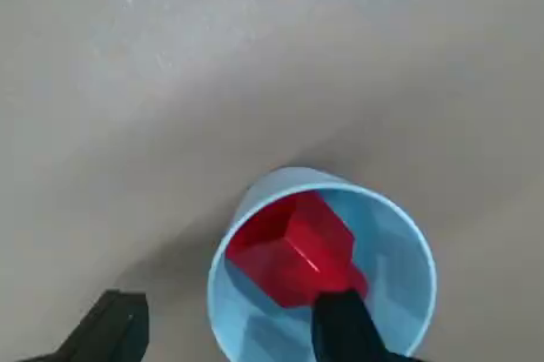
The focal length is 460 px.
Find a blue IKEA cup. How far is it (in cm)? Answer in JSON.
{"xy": [264, 337], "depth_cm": 17.3}
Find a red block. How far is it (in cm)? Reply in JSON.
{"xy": [294, 248], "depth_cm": 15.8}
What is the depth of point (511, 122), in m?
0.228
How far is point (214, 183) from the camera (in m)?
0.224
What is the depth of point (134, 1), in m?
0.208
